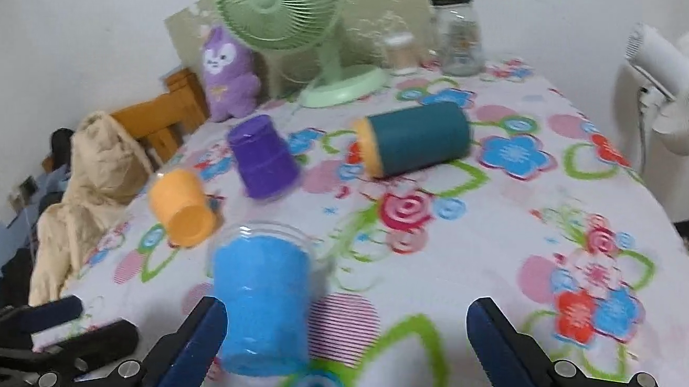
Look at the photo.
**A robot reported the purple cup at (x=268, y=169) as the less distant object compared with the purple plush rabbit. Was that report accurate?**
Yes.

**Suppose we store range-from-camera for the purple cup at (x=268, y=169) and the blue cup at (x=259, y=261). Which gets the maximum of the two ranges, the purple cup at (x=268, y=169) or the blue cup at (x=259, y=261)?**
The purple cup.

